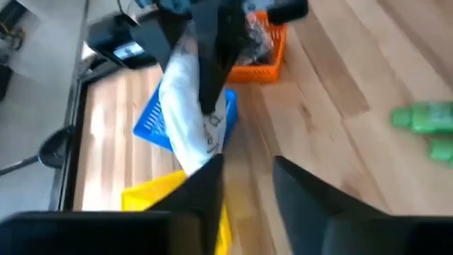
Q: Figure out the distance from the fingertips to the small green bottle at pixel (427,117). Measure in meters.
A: 0.266 meters, roughly.
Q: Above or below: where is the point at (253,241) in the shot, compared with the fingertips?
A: The point at (253,241) appears below the fingertips in the shot.
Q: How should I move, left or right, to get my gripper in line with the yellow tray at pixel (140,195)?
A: The answer is left.
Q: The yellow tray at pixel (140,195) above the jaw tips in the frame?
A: No.
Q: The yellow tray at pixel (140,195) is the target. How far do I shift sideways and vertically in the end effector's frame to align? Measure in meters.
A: Move 0.138 meters to the left and 0.149 meters down.
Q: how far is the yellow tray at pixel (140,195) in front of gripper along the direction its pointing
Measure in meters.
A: That'd be 0.183 meters.
